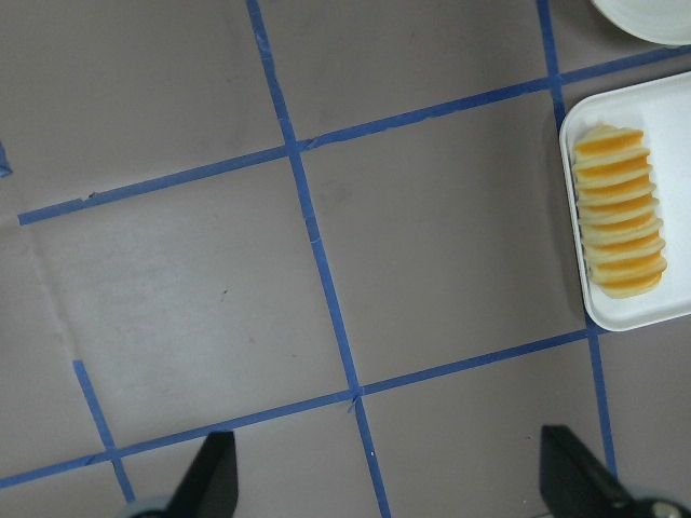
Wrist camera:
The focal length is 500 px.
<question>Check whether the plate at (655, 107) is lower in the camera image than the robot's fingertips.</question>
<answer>No</answer>
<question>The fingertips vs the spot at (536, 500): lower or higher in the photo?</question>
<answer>Higher</answer>
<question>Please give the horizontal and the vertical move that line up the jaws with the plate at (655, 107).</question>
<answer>26.2 cm to the right; 16.0 cm up</answer>
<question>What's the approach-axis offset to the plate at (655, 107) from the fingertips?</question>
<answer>Around 30.6 cm</answer>
